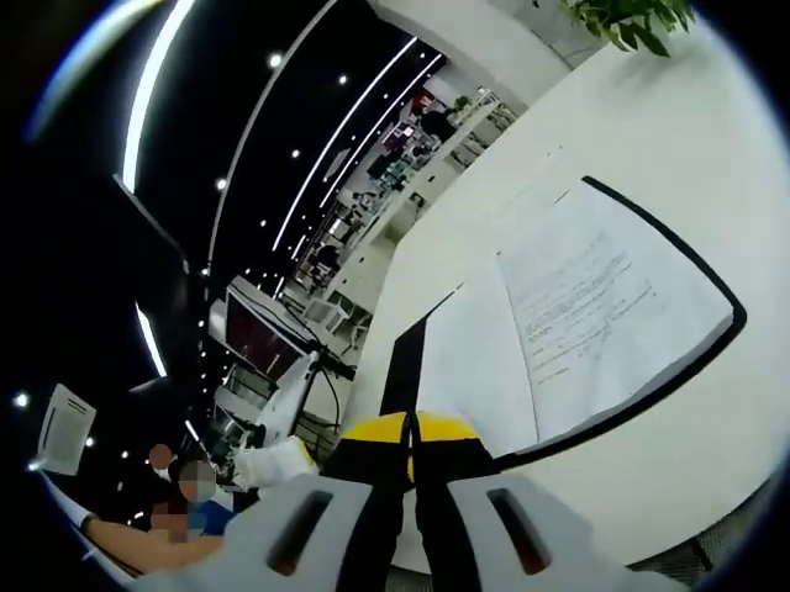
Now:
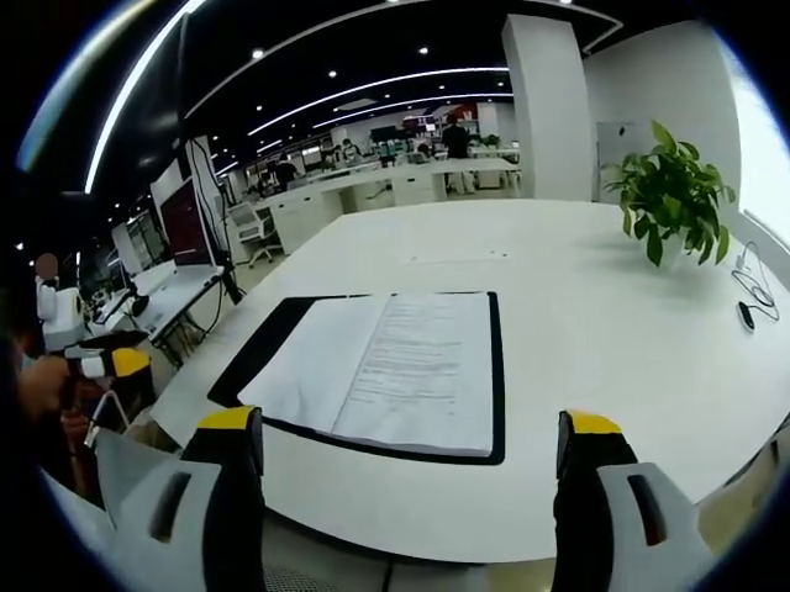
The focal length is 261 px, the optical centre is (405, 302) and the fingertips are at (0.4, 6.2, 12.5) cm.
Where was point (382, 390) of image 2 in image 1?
[567, 345]
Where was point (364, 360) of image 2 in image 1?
[522, 330]
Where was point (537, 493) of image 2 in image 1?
out of view
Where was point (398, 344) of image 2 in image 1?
[543, 287]
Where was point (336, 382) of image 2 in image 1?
[507, 378]
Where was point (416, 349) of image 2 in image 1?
[567, 276]
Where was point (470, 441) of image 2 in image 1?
[709, 320]
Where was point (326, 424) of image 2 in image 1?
[527, 437]
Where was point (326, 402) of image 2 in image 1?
[509, 409]
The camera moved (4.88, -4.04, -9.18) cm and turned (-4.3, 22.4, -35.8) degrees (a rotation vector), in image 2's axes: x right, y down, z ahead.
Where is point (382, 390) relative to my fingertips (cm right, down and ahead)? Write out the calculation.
In image 1: (567, 345)
Lens distortion: too large to triangulate
Estimated depth ≈ 32.3 cm
Right of the camera ≈ -3.0 cm
Down from the camera ≈ 11.4 cm
From the fingertips = (right, down, depth) - fingertips = (-3.0, 11.4, 32.3) - (0.4, 6.2, 12.5) = (-3.4, 5.2, 19.8) cm
If I closed now, would that point be between the fingertips? no
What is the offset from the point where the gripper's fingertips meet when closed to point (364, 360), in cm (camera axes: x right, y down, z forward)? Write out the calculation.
In image 1: (522, 330)
Lens distortion: too large to triangulate
Estimated depth ≈ 37.6 cm
Right of the camera ≈ -6.0 cm
Down from the camera ≈ 8.6 cm
From the fingertips = (right, down, depth) - fingertips = (-6.0, 8.6, 37.6) - (0.4, 6.2, 12.5) = (-6.4, 2.4, 25.1) cm
If I closed now, would that point be between the fingertips? no
